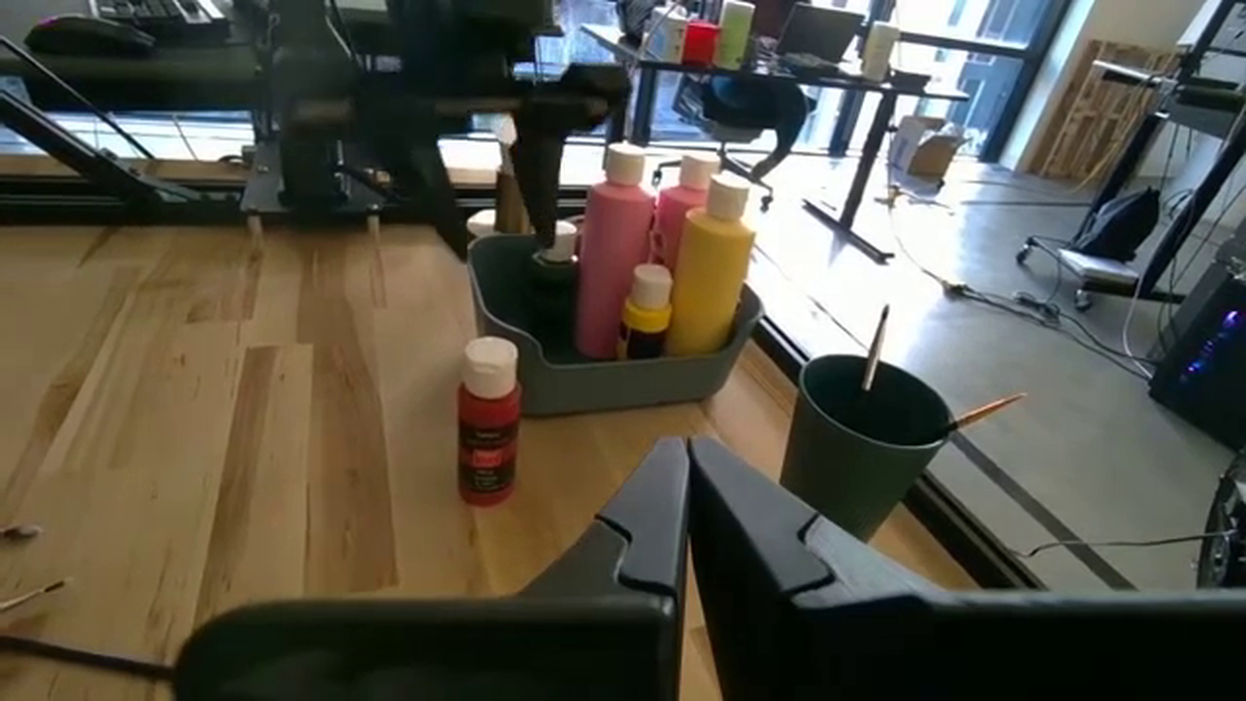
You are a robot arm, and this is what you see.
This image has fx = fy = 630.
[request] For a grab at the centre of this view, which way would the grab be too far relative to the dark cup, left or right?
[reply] Left
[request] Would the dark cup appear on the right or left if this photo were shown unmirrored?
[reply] Right
